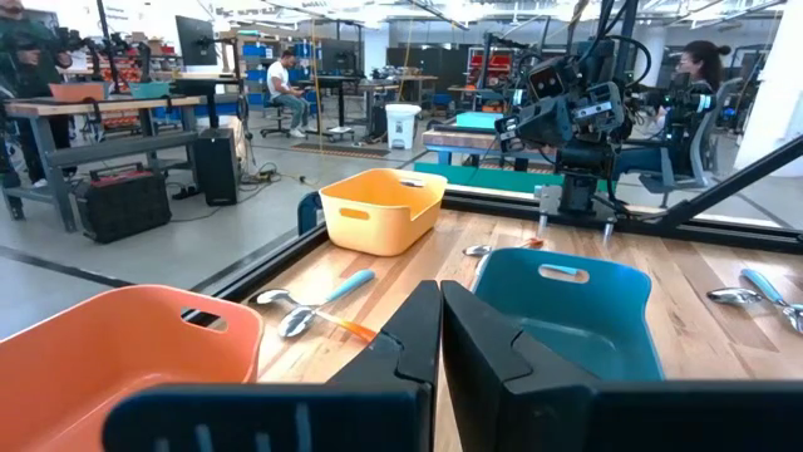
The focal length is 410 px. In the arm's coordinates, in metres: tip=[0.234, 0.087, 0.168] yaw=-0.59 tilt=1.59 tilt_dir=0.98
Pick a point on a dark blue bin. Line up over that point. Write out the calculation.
Dark blue bin: pixel (581, 315)
Spot straight below the gripper: below the image
Gap right in the image ~ 0.176 m
Gap up in the image ~ 0.272 m
Image right, in the arm's axes = (cos(yaw), sin(yaw)) = (cos(-0.59), sin(-0.59)) = (0.831, -0.556)
Image up, in the arm's axes = (-sin(yaw), cos(yaw)) = (0.556, 0.831)
Move = gap right * image right + gap up * image up = 0.176 * (0.831, -0.556) + 0.272 * (0.556, 0.831) = (0.297, 0.128) m
Target = tip + move = (0.234, 0.087) + (0.297, 0.128) = (0.531, 0.215) m
Distance to move = sqrt(0.297**2 + 0.128**2) = 0.323 m
Already lined up (within 0.02 m)? 0.323 >= 0.02, so no
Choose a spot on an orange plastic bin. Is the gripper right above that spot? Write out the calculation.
Orange plastic bin: pixel (118, 345)
Spot straight below the gripper: below the image
Gap right in the image ~ -0.230 m
Gap up in the image ~ 0.169 m
Image right, in the arm's axes = (cos(yaw), sin(yaw)) = (cos(-0.59), sin(-0.59)) = (0.831, -0.556)
Image up, in the arm's axes = (-sin(yaw), cos(yaw)) = (0.556, 0.831)
Move = gap right * image right + gap up * image up = -0.230 * (0.831, -0.556) + 0.169 * (0.556, 0.831) = (-0.097, 0.268) m
Target = tip + move = (0.234, 0.087) + (-0.097, 0.268) = (0.137, 0.355) m
Distance to move = sqrt((-0.097)**2 + 0.268**2) = 0.285 m
Lined up (within 0.02 m)? 0.285 >= 0.02, so no
